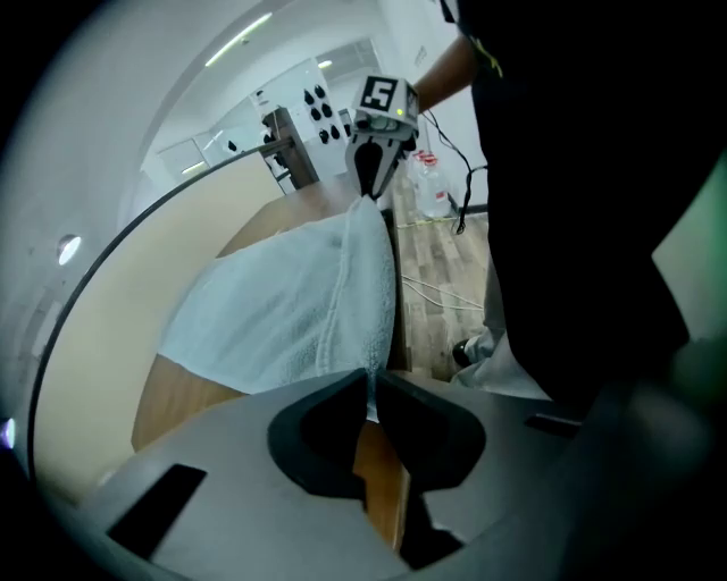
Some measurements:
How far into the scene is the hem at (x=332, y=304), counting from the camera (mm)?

Estimated at 165 millimetres.

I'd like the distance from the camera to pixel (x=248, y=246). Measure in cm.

Depth: 39.0 centimetres.

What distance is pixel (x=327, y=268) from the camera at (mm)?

That's 208 millimetres.

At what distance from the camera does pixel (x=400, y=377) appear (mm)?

Maybe 95 millimetres.

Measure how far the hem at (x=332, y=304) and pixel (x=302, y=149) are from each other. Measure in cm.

Somewhere around 157.0 centimetres.

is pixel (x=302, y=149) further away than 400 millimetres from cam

Yep.

